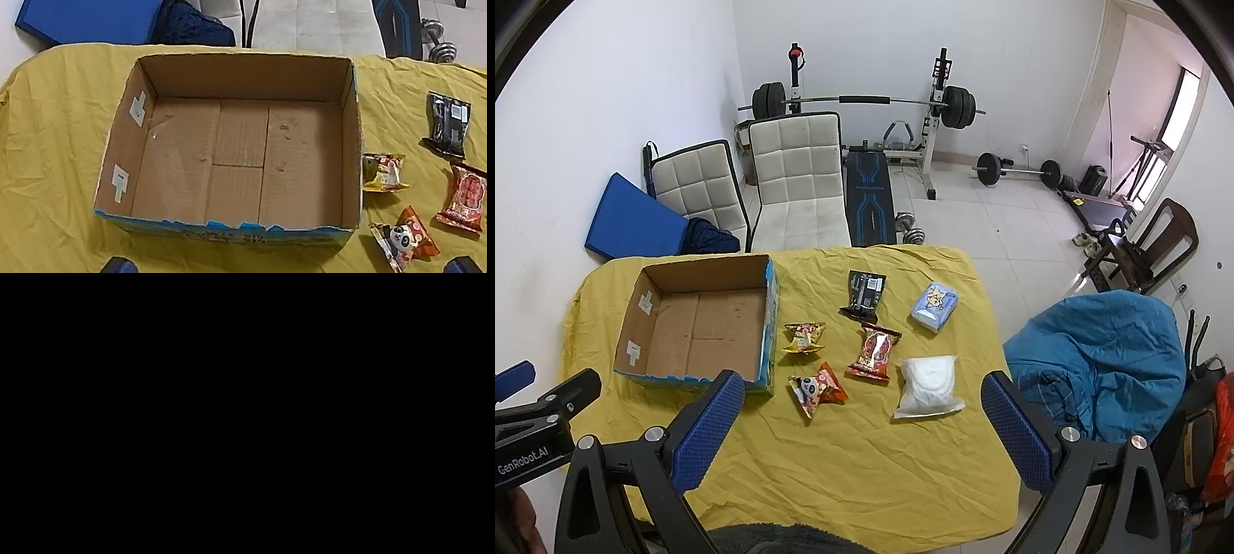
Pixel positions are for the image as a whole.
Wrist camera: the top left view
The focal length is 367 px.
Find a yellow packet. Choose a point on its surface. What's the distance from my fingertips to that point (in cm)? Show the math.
Where the fingertips would meet: at (289, 246), depth ~ 13.1 cm
Yellow packet: at (382, 172), depth ~ 51.8 cm
Ahead = object depth - fingertip depth = 51.8 - 13.1 = 38.7 cm
Right of the fingertips ~ 13.5 cm
Down from the fingertips ~ -0.4 cm
Total distance = sqrt(ahead**2 + right**2 + down**2) = sqrt(38.7**2 + 13.5**2 + (-0.4)**2) = 41.0 cm
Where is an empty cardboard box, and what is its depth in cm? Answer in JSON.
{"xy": [227, 157], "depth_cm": 56.2}
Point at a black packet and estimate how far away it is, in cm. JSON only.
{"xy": [449, 123], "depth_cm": 58.6}
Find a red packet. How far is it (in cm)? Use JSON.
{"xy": [466, 196], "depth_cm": 51.1}
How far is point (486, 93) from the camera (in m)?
0.62
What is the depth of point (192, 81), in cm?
57.2
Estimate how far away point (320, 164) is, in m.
0.55
